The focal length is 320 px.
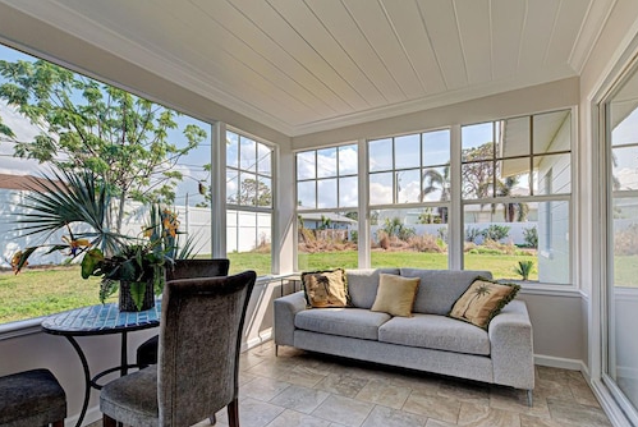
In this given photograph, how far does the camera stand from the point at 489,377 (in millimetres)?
2397

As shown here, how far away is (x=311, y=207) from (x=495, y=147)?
2.17 meters

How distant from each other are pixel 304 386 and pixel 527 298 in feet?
7.22

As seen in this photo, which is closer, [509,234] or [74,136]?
[74,136]

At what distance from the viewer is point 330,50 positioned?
2.56m

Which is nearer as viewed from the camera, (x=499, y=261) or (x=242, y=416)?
(x=242, y=416)

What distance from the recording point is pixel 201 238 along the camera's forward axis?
9.96 feet

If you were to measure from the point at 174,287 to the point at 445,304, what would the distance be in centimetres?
260

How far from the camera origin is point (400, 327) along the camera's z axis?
2.71 metres

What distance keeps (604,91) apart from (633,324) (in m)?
1.58

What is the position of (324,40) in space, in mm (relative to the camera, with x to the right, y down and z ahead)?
(27, -1243, 2419)

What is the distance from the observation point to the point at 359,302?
133 inches

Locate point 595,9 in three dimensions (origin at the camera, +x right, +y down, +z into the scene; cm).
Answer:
(171, -126, 218)

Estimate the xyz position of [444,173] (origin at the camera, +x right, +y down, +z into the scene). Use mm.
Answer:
(1334, -420, 3581)

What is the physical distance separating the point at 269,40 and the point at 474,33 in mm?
1463

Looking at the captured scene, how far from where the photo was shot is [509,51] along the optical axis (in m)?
2.69

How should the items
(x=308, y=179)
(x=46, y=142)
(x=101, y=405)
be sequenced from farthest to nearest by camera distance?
(x=308, y=179) > (x=46, y=142) > (x=101, y=405)

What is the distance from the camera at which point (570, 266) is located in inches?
119

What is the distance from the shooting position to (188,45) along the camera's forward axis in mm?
2444

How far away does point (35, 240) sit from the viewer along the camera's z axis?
1.94m

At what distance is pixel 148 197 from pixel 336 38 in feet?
6.17

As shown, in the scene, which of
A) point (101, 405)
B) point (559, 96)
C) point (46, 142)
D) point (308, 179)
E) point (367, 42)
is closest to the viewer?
point (101, 405)

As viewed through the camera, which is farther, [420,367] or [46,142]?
[420,367]
